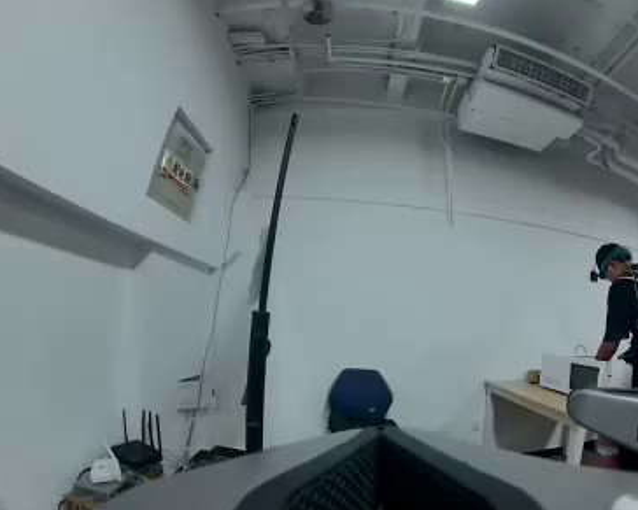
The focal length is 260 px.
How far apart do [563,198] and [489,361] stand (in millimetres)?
1899

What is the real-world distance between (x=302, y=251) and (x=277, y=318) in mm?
552

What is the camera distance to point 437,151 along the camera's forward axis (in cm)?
224.4

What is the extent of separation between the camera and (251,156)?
239.5 cm

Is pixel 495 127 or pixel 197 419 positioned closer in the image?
pixel 197 419

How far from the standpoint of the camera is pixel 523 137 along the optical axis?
1919 mm

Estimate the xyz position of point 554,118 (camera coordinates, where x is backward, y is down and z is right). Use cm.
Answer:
(-157.7, -125.3, 184.6)

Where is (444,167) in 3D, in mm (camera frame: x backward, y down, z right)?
(-2199, -832, 1091)

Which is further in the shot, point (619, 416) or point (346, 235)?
point (346, 235)

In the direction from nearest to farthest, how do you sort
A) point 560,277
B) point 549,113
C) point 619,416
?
point 619,416
point 549,113
point 560,277

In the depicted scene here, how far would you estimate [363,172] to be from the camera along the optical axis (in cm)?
225.2

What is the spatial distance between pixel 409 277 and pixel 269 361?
1.278 metres

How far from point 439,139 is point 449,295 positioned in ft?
4.868

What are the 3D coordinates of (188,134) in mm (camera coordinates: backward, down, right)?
(-1628, -767, -835)

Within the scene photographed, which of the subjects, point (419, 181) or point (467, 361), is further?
point (419, 181)

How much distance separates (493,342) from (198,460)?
2.525m

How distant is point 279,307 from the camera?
2.043 meters

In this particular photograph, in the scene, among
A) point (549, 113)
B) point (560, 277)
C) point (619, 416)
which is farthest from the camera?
point (560, 277)

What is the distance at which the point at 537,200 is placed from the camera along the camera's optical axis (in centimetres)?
203.2

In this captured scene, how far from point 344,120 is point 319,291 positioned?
1598mm

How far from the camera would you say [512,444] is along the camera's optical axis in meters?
1.507

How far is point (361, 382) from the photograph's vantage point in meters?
1.736

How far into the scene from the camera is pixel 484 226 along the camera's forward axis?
2.027m
